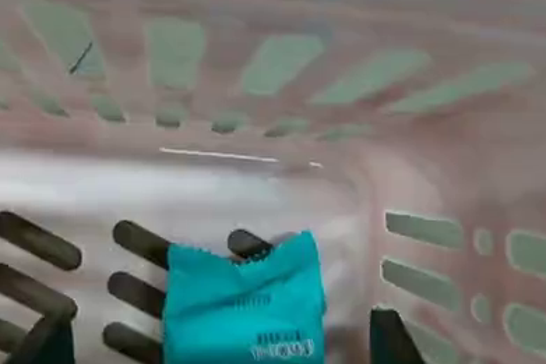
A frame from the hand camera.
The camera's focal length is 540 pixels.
Query: In the left-right direction, how far is the teal packet at <245, 348> from the fingers?
Result: right by 0.5 cm
Query: How much reach is still needed along the approach axis to get level with the teal packet at <245, 348>?
Result: roughly 0.8 cm
